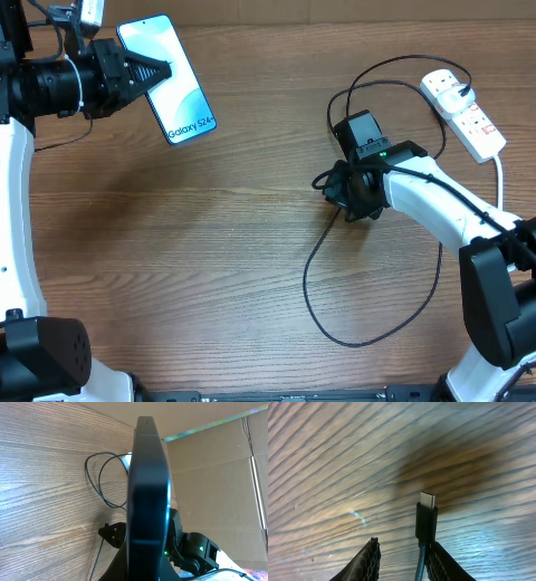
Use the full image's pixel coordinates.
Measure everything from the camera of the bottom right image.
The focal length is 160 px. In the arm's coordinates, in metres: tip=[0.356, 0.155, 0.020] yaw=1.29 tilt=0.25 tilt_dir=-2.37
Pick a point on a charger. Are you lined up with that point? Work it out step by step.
Charger: at (427, 519)
Where the gripper would land: (413, 531)
Error right in the image: about 0.010 m
Error up in the image: about 0.015 m
Image right, in the arm's axes = (cos(yaw), sin(yaw)) = (cos(1.29), sin(1.29)) = (0.277, 0.961)
Image up, in the arm's axes = (-sin(yaw), cos(yaw)) = (-0.961, 0.277)
Move = error right * image right + error up * image up = 0.010 * (0.277, 0.961) + 0.015 * (-0.961, 0.277) = (-0.012, 0.014) m
New position = tip + move = (0.356, 0.155) + (-0.012, 0.014) = (0.344, 0.169) m
Length of the move = sqrt((-0.012)^2 + 0.014^2) = 0.018 m
Lined up (within 0.02 m)? 0.018 < 0.02, so yes
